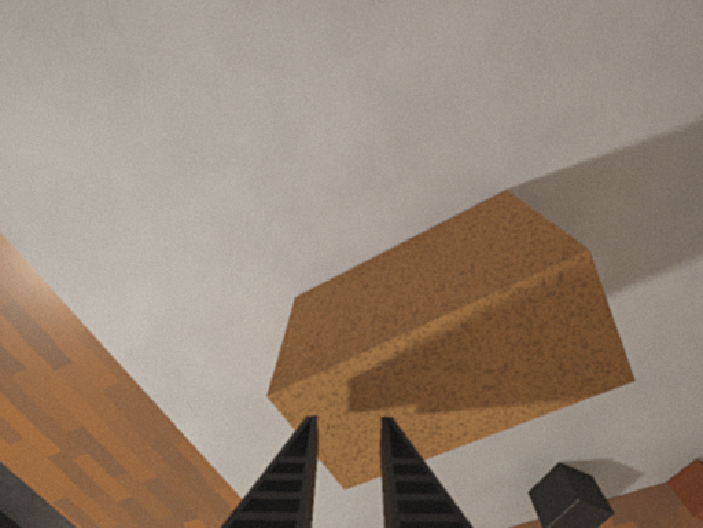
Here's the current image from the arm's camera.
I'm checking: the block located at (569, 499) further than 50 centimetres from the camera?

no

What's the distance to the box located at (448, 338) from the camera position?

13.4 centimetres

I'm checking: the surface at (359, 409) further than 22 centimetres from the camera?

no

Please report the distance between the lens and the surface at (415, 143).

18.2 centimetres

